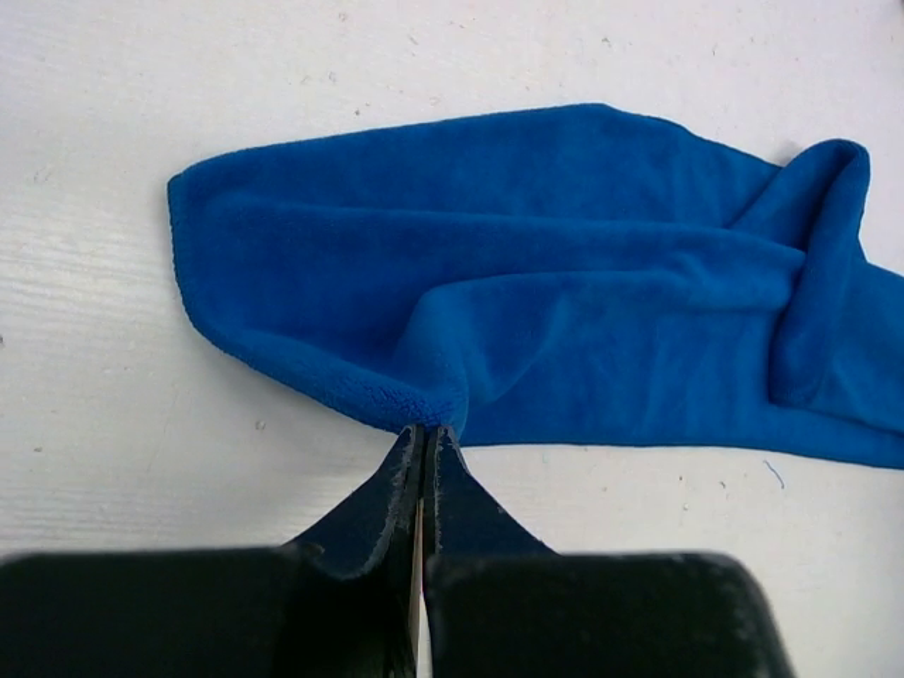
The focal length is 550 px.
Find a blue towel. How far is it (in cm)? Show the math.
Position in the image: (588, 274)
Edges: (529, 443), (547, 108)
Span in the image = √((547 − 529)² + (443 − 108)²) = 335 px
Physical span ≈ 17.1 cm
Depth = focal length × physical span / span in the image = 550 × 17.1 / 335 = 28.1 cm
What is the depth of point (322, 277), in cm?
23.2
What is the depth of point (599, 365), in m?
0.285
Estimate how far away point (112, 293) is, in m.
0.204
